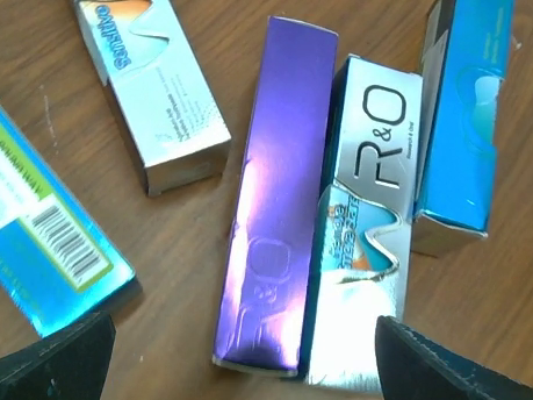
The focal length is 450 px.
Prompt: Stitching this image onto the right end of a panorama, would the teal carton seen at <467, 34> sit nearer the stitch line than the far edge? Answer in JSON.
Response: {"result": "no"}

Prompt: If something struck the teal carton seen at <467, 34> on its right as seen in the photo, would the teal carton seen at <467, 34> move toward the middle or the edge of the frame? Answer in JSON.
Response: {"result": "the middle"}

